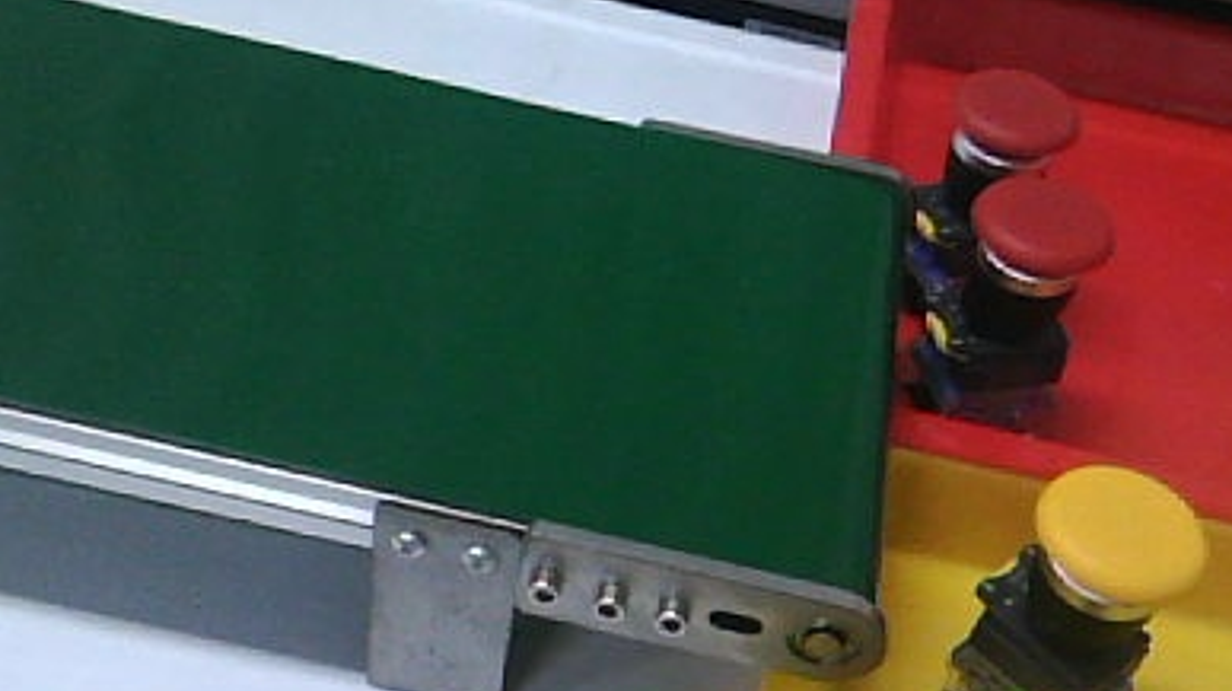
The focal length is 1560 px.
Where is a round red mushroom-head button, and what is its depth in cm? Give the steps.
Position in the image: (1042, 227)
Edge pixels: (975, 227), (1112, 227)
Apparent size = 1112 − 975 = 137 px
Physical size ≈ 3.6 cm
Distance = focal length × physical size ÷ apparent size = 1560 × 3.6 ÷ 137 = 41.0 cm
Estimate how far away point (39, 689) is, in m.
0.374
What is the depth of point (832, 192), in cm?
42.7
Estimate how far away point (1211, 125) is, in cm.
59.3
